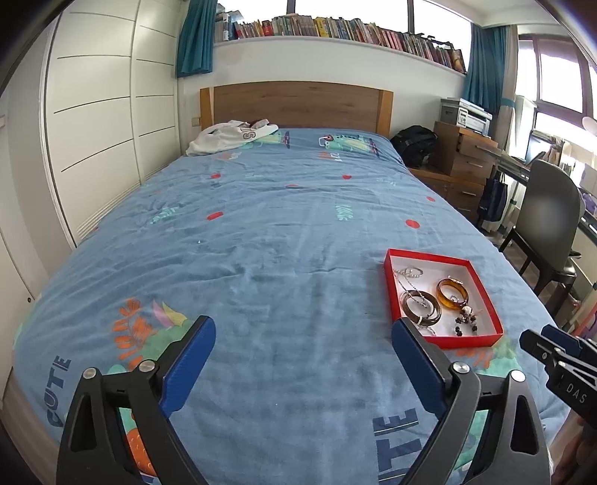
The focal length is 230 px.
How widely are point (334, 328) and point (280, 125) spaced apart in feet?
5.63

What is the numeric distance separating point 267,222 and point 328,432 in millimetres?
464

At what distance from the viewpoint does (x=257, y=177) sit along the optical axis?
2.719 ft

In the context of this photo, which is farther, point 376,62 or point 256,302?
point 376,62

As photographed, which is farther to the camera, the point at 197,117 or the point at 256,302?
the point at 197,117

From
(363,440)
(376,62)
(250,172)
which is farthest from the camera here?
(376,62)

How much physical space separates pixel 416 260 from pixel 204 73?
206.4 centimetres

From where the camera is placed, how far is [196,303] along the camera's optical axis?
350 mm

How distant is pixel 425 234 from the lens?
1.821 feet

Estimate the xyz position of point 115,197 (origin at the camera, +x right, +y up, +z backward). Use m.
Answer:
(-1.110, 0.338, -0.992)

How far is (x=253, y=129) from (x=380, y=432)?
1.56 metres

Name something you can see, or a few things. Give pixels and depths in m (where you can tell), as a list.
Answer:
- black bag (416, 144): 1.439 m
- printer (466, 114): 1.227 m
- box (481, 340): 0.265 m
- wooden headboard (295, 103): 1.499 m
- bangles (452, 295)
- white garment (224, 138): 1.285 m

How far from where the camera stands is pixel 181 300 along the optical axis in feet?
1.16

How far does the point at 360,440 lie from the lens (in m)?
0.20

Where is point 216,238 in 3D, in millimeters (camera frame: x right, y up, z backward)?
(-197, 35, -494)

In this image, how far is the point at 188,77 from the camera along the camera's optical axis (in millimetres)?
1337

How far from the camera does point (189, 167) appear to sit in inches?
39.24

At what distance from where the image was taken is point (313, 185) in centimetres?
78.0
